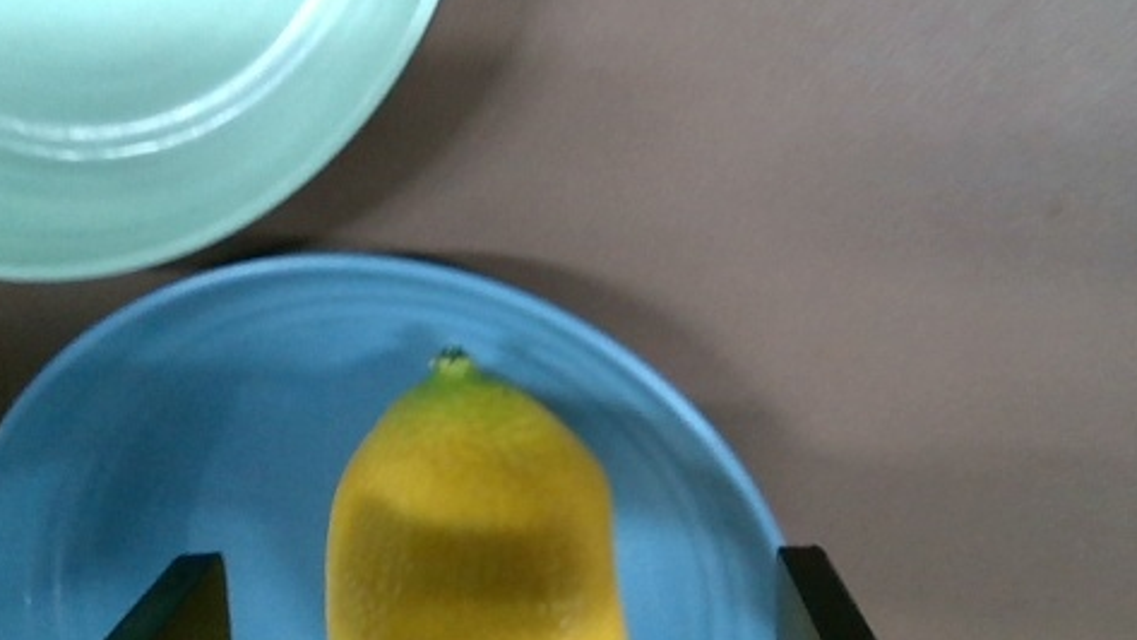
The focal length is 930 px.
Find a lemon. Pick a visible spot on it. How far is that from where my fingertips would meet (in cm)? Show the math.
Where the fingertips would meet: at (504, 561), depth ≈ 16.4 cm
Lemon: at (477, 619), depth ≈ 16.3 cm
Ahead = object depth - fingertip depth = 16.3 - 16.4 = -0.1 cm
Right of the fingertips ≈ -0.5 cm
Down from the fingertips ≈ 1.0 cm
Straight-line distance = √(ahead² + right² + down²) = √((-0.1)² + (-0.5)² + 1.0²) = 1.1 cm
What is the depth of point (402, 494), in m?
0.172
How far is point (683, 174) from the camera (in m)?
0.203
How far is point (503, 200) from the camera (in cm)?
20.8
